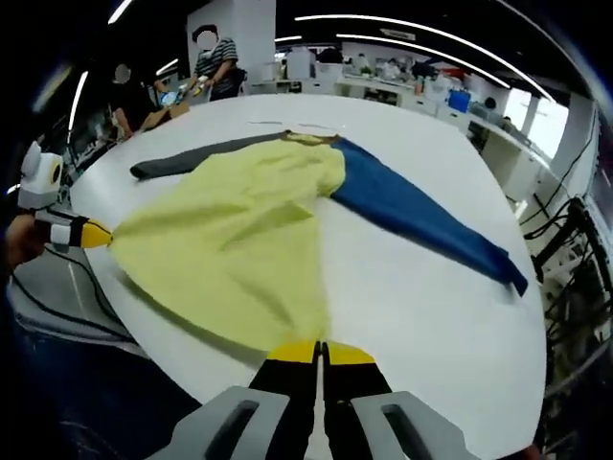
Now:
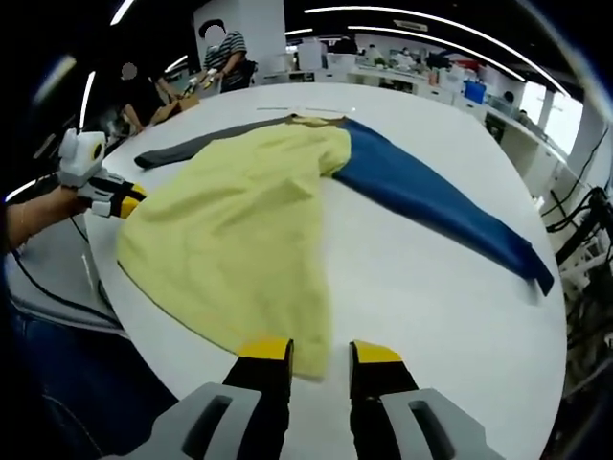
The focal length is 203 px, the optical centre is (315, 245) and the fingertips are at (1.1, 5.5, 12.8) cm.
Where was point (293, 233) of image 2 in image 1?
[297, 250]
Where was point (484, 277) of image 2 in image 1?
[465, 284]
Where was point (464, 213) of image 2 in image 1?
[447, 228]
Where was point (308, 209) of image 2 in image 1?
[309, 227]
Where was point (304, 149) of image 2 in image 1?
[301, 170]
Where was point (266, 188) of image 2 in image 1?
[268, 206]
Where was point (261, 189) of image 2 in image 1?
[263, 207]
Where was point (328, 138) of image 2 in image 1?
[323, 159]
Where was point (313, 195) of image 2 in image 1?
[313, 215]
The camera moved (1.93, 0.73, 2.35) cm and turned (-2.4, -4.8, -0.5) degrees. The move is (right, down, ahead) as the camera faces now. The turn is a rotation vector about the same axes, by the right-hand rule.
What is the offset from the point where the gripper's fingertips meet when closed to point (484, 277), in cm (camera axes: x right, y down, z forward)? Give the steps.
Same point in image 1: (465, 284)
Lens distortion: too large to triangulate
Depth by eye ≈ 14.2 cm
Right of the camera ≈ 15.9 cm
Down from the camera ≈ 3.0 cm
From the fingertips = (right, down, depth) - fingertips = (15.9, 3.0, 14.2) - (1.1, 5.5, 12.8) = (14.8, -2.5, 1.4) cm
Between the fingers? no
